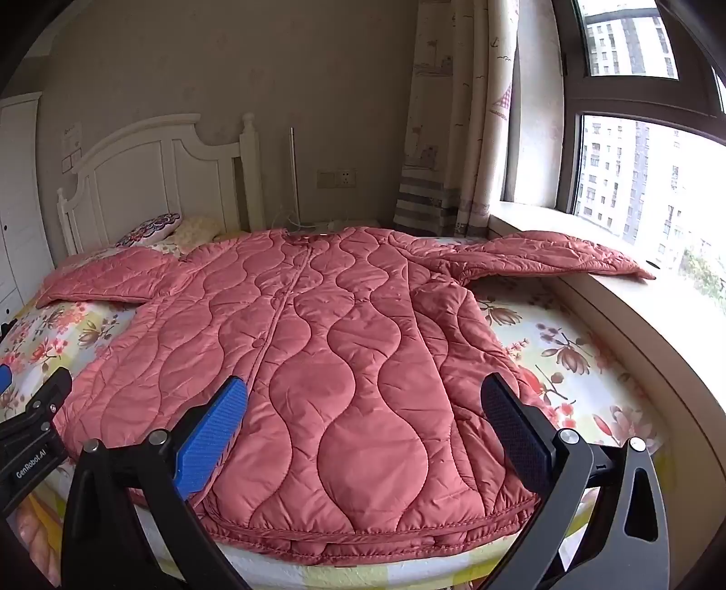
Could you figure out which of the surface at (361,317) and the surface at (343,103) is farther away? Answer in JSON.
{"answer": "surface at (343,103)"}
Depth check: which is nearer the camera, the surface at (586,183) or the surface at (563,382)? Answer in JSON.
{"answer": "surface at (563,382)"}
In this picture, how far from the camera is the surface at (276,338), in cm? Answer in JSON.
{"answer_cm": 29.2}
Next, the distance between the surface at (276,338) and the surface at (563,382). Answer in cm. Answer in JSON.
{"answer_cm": 33.4}
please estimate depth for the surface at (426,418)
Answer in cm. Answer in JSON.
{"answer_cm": 20.2}
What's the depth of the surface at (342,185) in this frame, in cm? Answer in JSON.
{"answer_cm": 124.2}
